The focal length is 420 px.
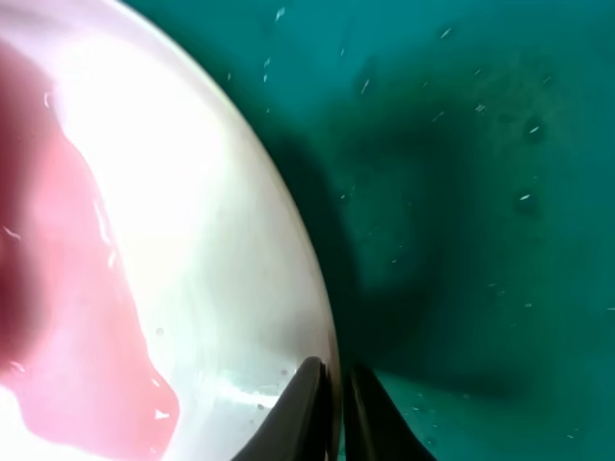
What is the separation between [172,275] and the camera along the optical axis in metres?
0.111

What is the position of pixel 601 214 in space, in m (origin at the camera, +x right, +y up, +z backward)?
(0.064, 0.003, -0.086)

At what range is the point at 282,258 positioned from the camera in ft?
0.332

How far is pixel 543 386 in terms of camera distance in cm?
9.4

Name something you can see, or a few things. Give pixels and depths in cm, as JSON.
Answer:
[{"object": "plate", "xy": [185, 219], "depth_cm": 10.6}, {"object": "tray", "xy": [543, 192], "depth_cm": 8.8}]

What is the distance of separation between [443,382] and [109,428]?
97 mm

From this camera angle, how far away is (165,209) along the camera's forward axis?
0.107 meters

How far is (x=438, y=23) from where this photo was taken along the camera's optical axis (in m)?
0.088

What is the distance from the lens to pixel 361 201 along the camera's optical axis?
98 mm

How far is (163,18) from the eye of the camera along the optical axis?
0.103m

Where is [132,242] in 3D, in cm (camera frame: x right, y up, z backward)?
(-4.5, -0.3, -11.1)

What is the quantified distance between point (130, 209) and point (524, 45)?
10.0 centimetres

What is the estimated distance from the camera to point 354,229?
0.099m

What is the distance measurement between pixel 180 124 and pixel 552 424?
0.374 ft

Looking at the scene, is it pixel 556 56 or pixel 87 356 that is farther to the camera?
pixel 87 356

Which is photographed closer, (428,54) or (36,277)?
(428,54)

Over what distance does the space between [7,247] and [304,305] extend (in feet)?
0.281
